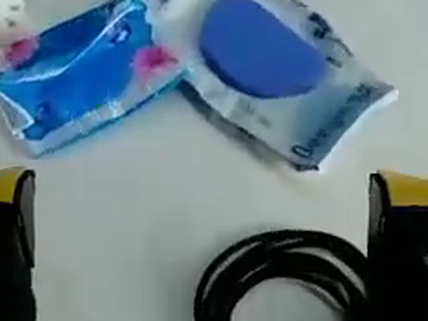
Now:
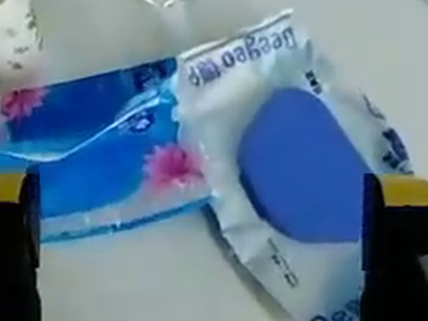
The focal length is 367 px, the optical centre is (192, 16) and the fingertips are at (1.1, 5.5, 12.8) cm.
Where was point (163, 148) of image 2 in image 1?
[142, 49]
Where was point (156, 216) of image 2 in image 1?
[146, 99]
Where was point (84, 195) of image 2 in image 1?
[88, 98]
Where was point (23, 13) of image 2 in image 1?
out of view
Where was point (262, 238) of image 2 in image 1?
[234, 98]
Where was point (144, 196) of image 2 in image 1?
[135, 87]
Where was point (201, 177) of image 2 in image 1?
[177, 62]
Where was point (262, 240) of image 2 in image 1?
[235, 99]
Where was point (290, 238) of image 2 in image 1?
[255, 97]
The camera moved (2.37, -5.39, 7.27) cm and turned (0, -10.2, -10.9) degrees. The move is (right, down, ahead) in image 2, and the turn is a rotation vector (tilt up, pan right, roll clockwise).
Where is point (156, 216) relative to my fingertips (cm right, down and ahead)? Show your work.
In image 1: (146, 99)
Lens distortion: too large to triangulate
Estimated depth: about 17.6 cm
Right of the camera: about -1.9 cm
Down from the camera: about 10.8 cm
Offset = (right, down, depth) - fingertips = (-1.9, 10.8, 17.6) - (1.1, 5.5, 12.8) = (-3.0, 5.3, 4.8) cm
Between the fingers? no
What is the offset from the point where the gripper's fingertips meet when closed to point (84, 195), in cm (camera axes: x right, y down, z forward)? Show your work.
In image 1: (88, 98)
Lens distortion: too large to triangulate
Estimated depth: about 18.4 cm
Right of the camera: about -6.2 cm
Down from the camera: about 10.2 cm
Offset = (right, down, depth) - fingertips = (-6.2, 10.2, 18.4) - (1.1, 5.5, 12.8) = (-7.3, 4.7, 5.6) cm
Between the fingers? no
